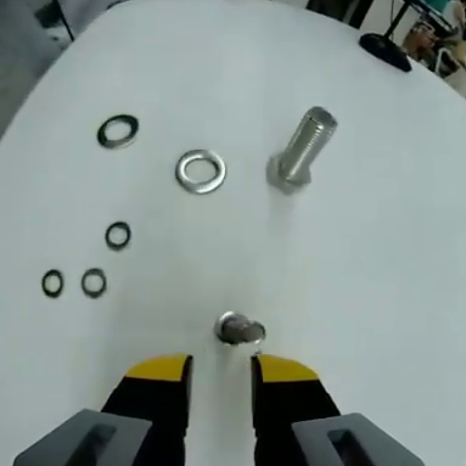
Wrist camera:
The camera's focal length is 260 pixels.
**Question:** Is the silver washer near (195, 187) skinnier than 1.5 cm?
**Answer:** no

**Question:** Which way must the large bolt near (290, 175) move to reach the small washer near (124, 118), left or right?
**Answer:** left

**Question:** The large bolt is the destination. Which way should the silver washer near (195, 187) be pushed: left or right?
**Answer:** right

